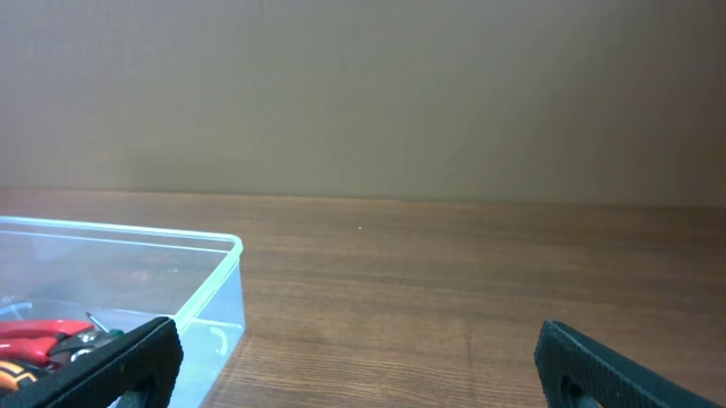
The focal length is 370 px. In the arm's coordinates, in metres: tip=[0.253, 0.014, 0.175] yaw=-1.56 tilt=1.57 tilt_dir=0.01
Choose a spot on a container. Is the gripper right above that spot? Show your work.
Container: at (132, 273)
Spot straight below the gripper: below the image
Error right in the image: about -0.232 m
Error up in the image: about 0.229 m
Image right, in the arm's axes = (cos(yaw), sin(yaw)) = (cos(-1.56), sin(-1.56)) = (0.011, -1.000)
Image up, in the arm's axes = (-sin(yaw), cos(yaw)) = (1.000, 0.011)
Move = error right * image right + error up * image up = -0.232 * (0.011, -1.000) + 0.229 * (1.000, 0.011) = (0.226, 0.235) m
Target = tip + move = (0.253, 0.014) + (0.226, 0.235) = (0.479, 0.249) m
Distance to move = sqrt(0.226^2 + 0.235^2) = 0.326 m
Lined up (within 0.02 m)? 0.326 >= 0.02, so no
